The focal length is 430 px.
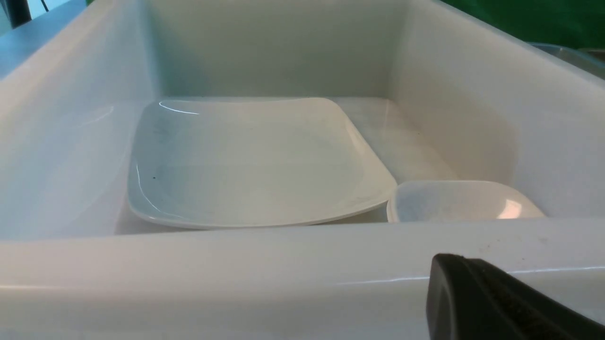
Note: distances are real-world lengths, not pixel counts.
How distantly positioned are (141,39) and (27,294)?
0.44 metres

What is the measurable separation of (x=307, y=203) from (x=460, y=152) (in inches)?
6.96

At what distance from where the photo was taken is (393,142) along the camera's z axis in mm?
495

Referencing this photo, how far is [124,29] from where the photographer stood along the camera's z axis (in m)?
0.45

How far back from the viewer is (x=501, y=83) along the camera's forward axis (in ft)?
1.26

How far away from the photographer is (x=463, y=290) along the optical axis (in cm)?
8.8

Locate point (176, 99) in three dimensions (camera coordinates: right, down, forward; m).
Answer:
(-0.170, -0.101, 0.567)

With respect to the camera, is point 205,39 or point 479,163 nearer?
point 479,163

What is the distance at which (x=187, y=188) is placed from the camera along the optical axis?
380 millimetres

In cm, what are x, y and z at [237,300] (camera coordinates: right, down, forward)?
(-2.2, 4.2, 14.2)

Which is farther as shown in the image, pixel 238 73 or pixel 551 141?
pixel 238 73

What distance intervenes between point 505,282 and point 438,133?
0.42 metres

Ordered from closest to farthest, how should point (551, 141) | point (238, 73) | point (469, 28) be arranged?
point (551, 141) < point (469, 28) < point (238, 73)

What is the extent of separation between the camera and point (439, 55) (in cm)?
48.0

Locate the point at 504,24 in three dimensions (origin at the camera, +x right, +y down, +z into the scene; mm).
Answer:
(294, -223, 633)

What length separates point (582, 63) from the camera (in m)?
0.59

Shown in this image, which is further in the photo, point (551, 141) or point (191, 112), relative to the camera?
point (191, 112)

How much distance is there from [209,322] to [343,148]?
336 mm

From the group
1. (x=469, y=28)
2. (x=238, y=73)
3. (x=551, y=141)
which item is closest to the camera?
(x=551, y=141)

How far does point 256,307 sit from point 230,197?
0.24 metres

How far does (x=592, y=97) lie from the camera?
29.9 cm

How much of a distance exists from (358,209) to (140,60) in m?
0.32

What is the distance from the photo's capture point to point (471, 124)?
0.42 meters
